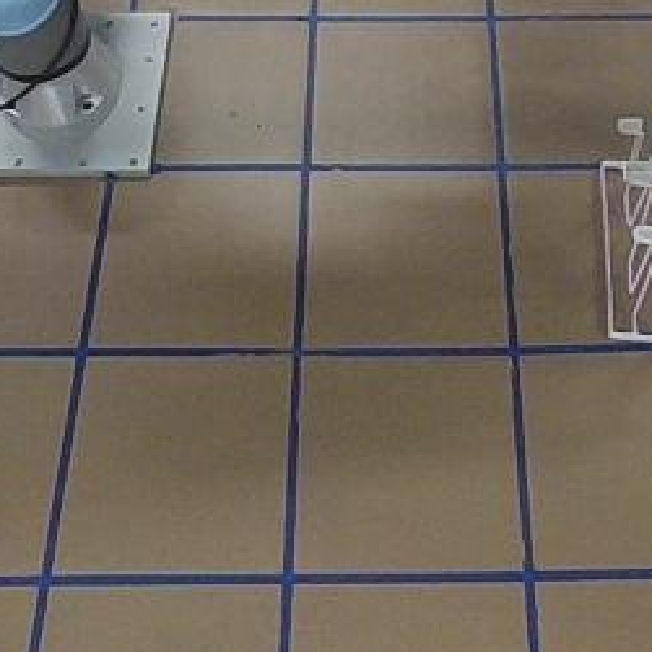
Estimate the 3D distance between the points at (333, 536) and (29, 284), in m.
0.455
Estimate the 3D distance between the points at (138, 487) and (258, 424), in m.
0.136
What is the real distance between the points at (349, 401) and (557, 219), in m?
0.330
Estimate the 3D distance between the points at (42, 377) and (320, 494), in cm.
33.5
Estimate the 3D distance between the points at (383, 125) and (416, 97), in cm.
6.0
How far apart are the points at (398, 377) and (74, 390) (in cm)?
35.3
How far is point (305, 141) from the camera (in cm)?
120.2
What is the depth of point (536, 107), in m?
1.220
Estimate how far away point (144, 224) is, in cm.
114.3
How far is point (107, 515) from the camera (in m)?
0.976
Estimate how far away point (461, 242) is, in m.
1.123
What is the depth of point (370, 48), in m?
1.270
